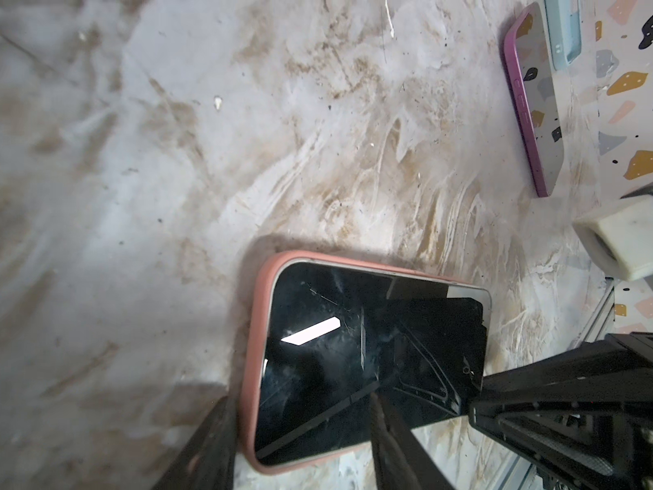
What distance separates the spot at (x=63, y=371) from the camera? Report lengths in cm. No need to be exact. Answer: Approximately 7 centimetres.
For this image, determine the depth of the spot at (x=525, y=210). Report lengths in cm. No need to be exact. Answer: Approximately 27 centimetres.
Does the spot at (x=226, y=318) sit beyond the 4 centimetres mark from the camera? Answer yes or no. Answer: Yes.
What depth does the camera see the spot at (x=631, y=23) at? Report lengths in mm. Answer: Approximately 462 millimetres.
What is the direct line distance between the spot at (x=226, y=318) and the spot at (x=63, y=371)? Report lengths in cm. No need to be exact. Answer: Approximately 4 centimetres.
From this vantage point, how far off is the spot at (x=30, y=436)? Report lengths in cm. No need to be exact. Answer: Approximately 6 centimetres.
